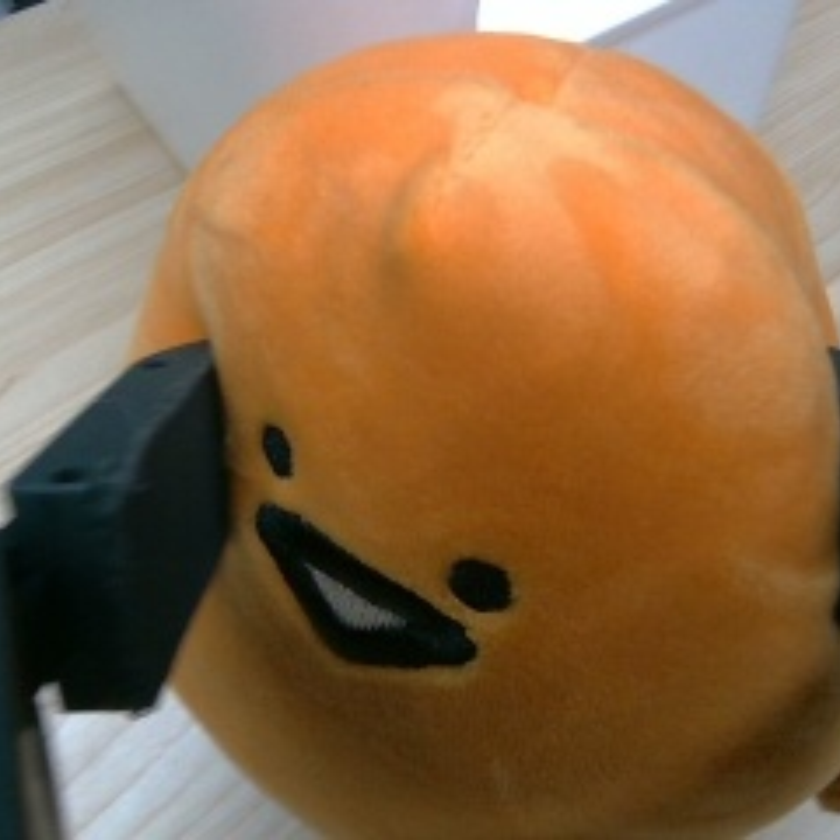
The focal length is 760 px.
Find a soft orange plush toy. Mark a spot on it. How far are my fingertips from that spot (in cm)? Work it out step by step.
Where the fingertips would meet: pixel (485, 387), depth ~ 10.8 cm
Soft orange plush toy: pixel (516, 649), depth ~ 8.1 cm
Forward = object depth - fingertip depth = 8.1 - 10.8 = -2.7 cm
Right of the fingertips ~ 0.2 cm
Down from the fingertips ~ 2.9 cm
Distance = sqrt(forward**2 + right**2 + down**2) = sqrt((-2.7)**2 + 0.2**2 + 2.9**2) = 4.0 cm
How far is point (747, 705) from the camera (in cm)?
8.3
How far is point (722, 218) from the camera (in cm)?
7.9
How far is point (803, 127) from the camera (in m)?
0.279
